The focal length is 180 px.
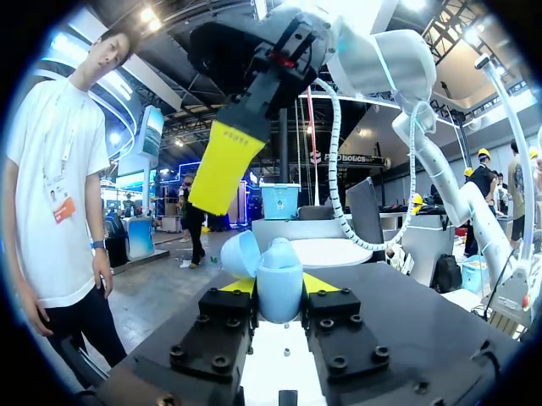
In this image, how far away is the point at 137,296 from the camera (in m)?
1.274

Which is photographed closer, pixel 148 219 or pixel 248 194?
pixel 148 219

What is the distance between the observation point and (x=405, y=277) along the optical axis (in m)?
0.453

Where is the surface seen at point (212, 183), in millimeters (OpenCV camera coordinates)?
(-34, -12, 85)

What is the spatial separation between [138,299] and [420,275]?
3066mm

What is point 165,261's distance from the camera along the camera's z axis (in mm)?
2550

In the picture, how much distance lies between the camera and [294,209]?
1.553 m

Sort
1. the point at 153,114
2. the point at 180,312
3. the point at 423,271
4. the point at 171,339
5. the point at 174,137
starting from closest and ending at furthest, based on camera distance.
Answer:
the point at 171,339 < the point at 180,312 < the point at 423,271 < the point at 153,114 < the point at 174,137

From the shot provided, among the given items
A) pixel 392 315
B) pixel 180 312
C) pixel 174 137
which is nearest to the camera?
pixel 392 315

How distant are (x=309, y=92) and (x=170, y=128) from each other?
5.086 meters

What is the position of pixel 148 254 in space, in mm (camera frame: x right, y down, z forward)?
(-2286, 825, 2434)

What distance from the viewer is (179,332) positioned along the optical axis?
24.4 cm

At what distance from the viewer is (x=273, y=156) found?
578.0 cm

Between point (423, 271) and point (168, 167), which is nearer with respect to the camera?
point (423, 271)

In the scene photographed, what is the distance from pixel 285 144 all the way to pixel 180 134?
4369mm

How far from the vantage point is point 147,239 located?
2458mm

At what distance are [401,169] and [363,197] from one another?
5.298 metres

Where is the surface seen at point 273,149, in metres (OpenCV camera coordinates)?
(-0.202, -1.936, 5.751)

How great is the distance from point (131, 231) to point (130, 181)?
308.1 centimetres

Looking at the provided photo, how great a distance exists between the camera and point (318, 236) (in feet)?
4.703

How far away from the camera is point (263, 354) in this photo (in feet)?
0.688

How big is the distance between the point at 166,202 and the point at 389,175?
760.9cm

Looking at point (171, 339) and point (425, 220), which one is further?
point (425, 220)
